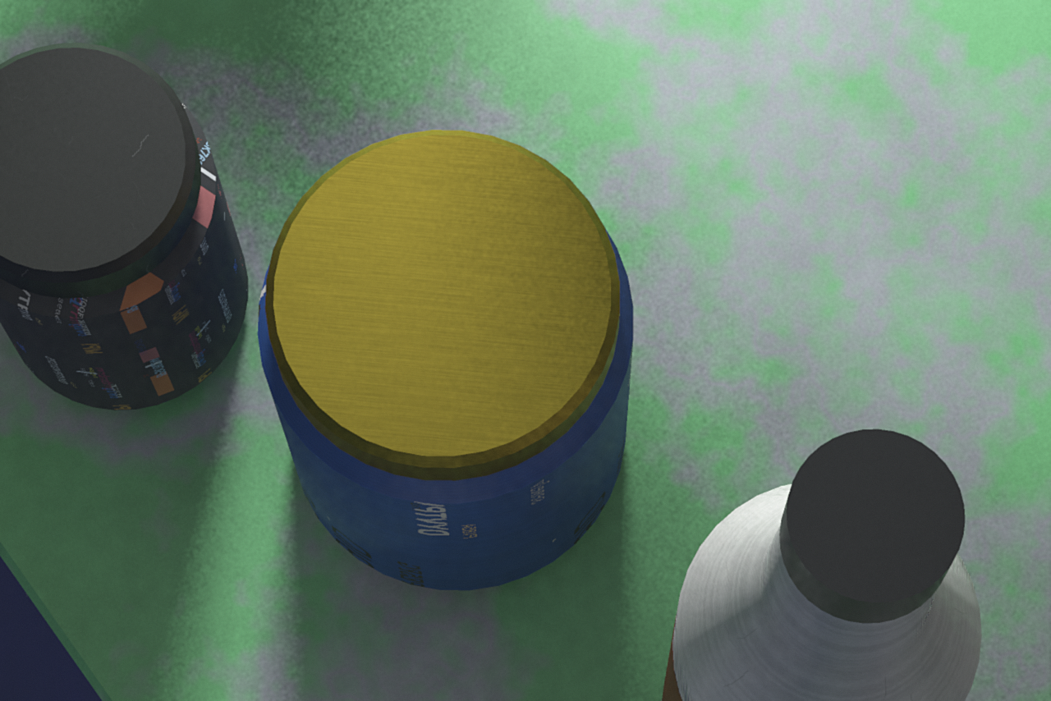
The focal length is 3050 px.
> Please identify which of the point at [935, 561] and the jar located at [112, 231] is nearest the camera.
the point at [935, 561]
> Which one is closer up, the bottle located at [834, 586] or the point at [543, 106]?
the bottle located at [834, 586]
> Which would the camera see as farther away: the point at [447, 386] or the point at [761, 192]?
the point at [761, 192]
> By how much does the camera's distance to the point at [534, 13] exceed its distance to the point at [591, 454]? Report lengths in metres. No need to be exact.
approx. 0.11 meters
